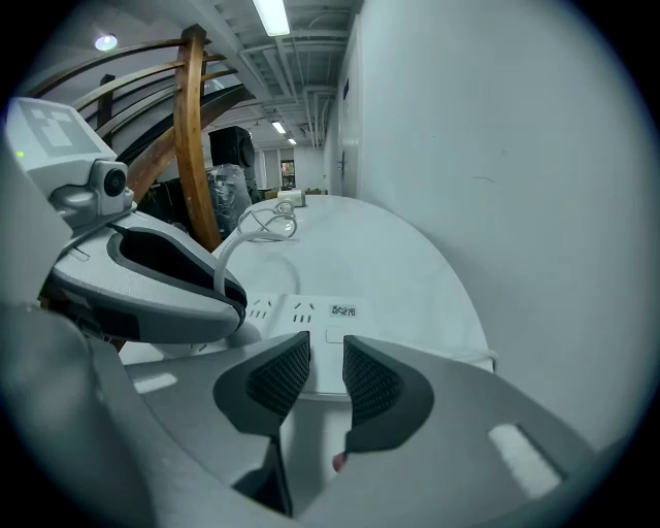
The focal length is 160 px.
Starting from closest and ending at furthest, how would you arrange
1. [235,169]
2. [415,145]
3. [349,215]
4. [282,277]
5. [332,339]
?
1. [332,339]
2. [282,277]
3. [415,145]
4. [349,215]
5. [235,169]

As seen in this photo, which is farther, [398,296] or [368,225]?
[368,225]

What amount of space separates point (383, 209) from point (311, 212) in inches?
11.15

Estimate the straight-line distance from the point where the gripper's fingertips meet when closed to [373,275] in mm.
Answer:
157

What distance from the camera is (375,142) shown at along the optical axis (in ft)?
2.032

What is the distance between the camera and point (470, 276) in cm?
23.3

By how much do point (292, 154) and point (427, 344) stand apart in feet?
14.983

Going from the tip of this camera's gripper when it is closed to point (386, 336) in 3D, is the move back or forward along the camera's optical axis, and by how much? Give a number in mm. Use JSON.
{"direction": "forward", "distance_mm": 44}

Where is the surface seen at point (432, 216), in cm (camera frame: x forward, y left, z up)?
(33.7, -25.9, 11.0)

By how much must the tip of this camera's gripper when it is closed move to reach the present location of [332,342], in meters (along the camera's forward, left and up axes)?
(0.012, -0.011, -0.014)

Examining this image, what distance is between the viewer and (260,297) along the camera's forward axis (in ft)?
0.490

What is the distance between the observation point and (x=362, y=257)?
0.287 meters

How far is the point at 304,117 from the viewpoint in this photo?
9.155 feet

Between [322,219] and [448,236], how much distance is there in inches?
13.74

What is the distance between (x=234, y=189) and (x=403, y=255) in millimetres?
1742

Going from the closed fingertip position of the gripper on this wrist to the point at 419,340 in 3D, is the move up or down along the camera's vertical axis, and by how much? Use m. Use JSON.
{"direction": "down", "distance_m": 0.032}

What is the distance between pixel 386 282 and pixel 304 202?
52.1cm

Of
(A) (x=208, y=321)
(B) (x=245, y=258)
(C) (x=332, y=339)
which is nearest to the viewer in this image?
(A) (x=208, y=321)

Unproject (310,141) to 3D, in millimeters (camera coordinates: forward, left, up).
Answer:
(3421, 415, 3017)

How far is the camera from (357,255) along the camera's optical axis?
293 mm

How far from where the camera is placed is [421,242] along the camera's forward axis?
337mm

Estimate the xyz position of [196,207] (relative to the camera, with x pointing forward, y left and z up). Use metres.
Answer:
(0.943, 0.978, 0.396)

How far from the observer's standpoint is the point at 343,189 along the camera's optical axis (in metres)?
1.622

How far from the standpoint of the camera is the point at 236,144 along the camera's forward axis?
1.684m

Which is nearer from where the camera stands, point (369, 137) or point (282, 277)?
point (282, 277)

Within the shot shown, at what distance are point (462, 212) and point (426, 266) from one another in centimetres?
13.5

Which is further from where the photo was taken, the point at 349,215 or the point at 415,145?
the point at 349,215
